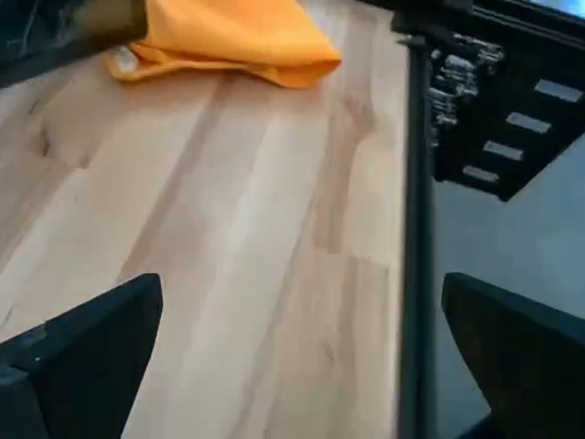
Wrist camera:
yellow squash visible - No.
the orange cloth at 224,44 left/right from fingers - Left 0.042 m.
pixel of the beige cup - Not in frame.
